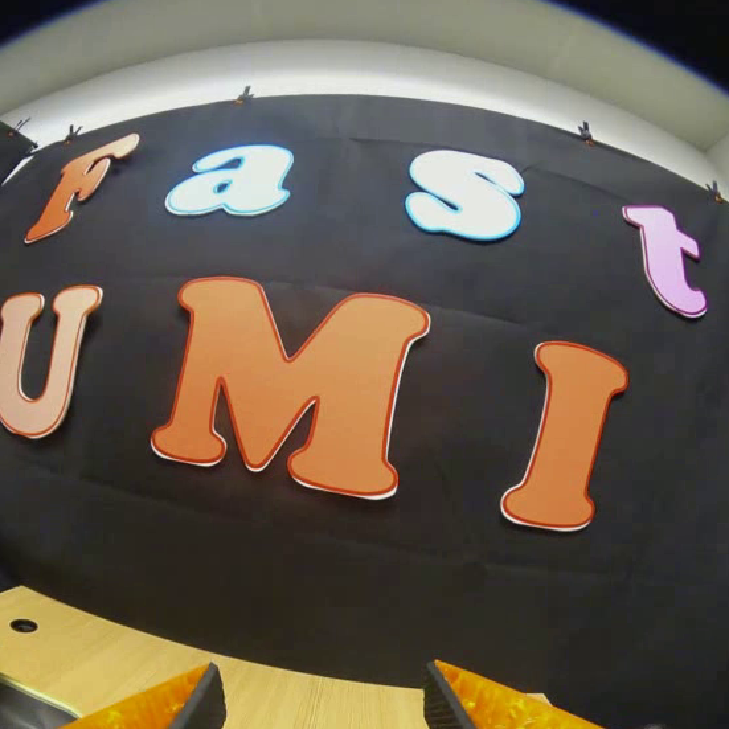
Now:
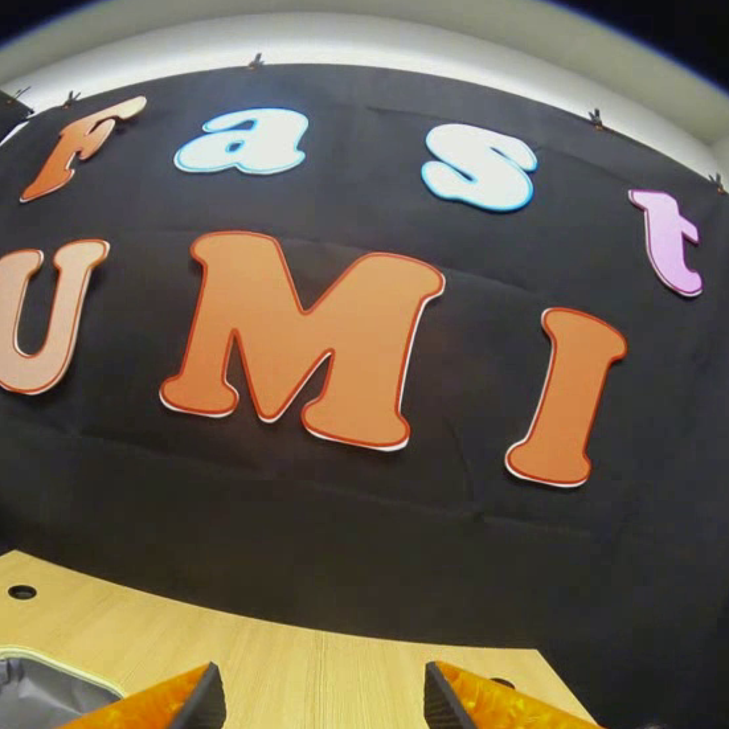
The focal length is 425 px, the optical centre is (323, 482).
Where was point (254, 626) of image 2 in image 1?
[248, 669]
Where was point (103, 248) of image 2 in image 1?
[98, 294]
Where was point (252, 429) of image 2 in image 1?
[240, 478]
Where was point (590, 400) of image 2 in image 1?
[590, 437]
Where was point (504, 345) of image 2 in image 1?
[495, 384]
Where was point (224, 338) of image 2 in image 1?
[211, 386]
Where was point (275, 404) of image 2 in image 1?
[262, 453]
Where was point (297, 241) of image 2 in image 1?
[281, 285]
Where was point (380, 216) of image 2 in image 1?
[364, 253]
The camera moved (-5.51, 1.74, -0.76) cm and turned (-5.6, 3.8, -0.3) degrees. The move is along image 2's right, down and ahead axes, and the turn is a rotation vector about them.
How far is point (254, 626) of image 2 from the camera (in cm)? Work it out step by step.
Same point in image 1: (248, 669)
Lens distortion: too large to triangulate
Estimated depth ~ 68.5 cm
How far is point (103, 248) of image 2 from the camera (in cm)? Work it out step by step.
Same point in image 1: (98, 294)
Lens distortion: too large to triangulate
Estimated depth ~ 51.8 cm
